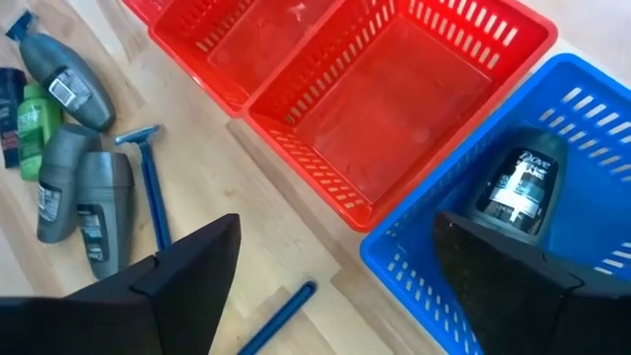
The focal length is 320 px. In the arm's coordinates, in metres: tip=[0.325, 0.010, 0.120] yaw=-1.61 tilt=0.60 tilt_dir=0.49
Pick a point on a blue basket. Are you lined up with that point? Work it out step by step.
Blue basket: pixel (570, 102)
Spot straight below the gripper: (375, 228)
Error right in the image ≈ 0.104 m
Error up in the image ≈ 0.069 m
Image right, in the arm's axes = (cos(yaw), sin(yaw)) = (cos(-1.61), sin(-1.61)) = (-0.039, -0.999)
Image up, in the arm's axes = (-sin(yaw), cos(yaw)) = (0.999, -0.039)
Move = error right × image right + error up × image up = 0.104 × (-0.039, -0.999) + 0.069 × (0.999, -0.039) = (0.065, -0.107) m
Goal = tip + move = (0.325, 0.010) + (0.065, -0.107) = (0.390, -0.097) m
Length of the move = √(0.065² + (-0.107)²) = 0.125 m
Lined up (within 0.02 m)? 0.125 ≥ 0.02, so no
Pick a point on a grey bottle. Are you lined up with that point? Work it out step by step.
Grey bottle: pixel (105, 203)
Spot straight below the gripper: (375, 228)
Error right in the image ≈ -0.219 m
Error up in the image ≈ 0.017 m
Image right, in the arm's axes = (cos(yaw), sin(yaw)) = (cos(-1.61), sin(-1.61)) = (-0.039, -0.999)
Image up, in the arm's axes = (-sin(yaw), cos(yaw)) = (0.999, -0.039)
Move = error right × image right + error up × image up = -0.219 × (-0.039, -0.999) + 0.017 × (0.999, -0.039) = (0.026, 0.218) m
Goal = tip + move = (0.325, 0.010) + (0.026, 0.218) = (0.351, 0.228) m
Length of the move = √(0.026² + 0.218²) = 0.220 m
Lined up (within 0.02 m)? 0.220 ≥ 0.02, so no
